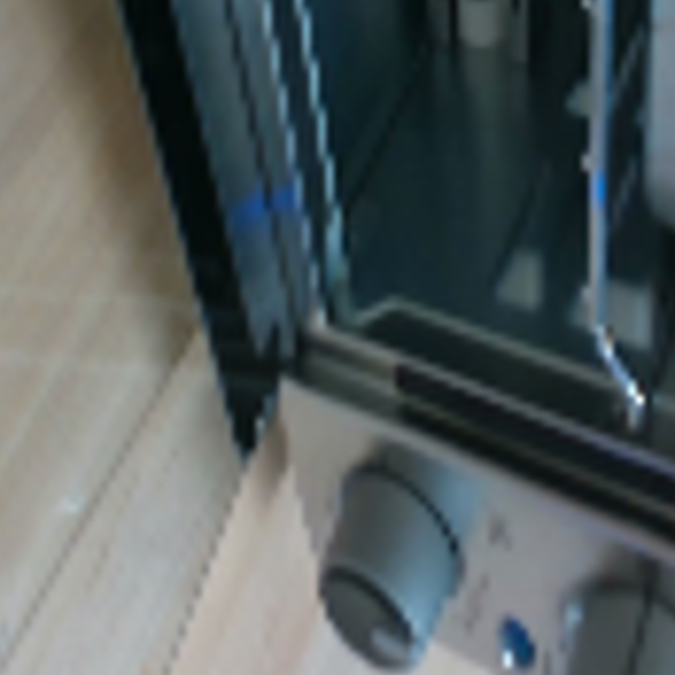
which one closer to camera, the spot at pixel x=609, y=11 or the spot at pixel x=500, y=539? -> the spot at pixel x=609, y=11
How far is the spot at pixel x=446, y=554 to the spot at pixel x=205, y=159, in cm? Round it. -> 10 cm
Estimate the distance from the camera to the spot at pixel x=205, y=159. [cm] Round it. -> 20 cm
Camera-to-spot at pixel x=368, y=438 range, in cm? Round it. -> 24 cm
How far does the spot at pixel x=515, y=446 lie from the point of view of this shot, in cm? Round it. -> 22 cm
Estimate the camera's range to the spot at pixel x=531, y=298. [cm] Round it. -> 23 cm
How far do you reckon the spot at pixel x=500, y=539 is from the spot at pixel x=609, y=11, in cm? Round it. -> 10 cm
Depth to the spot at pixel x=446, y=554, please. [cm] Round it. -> 24 cm
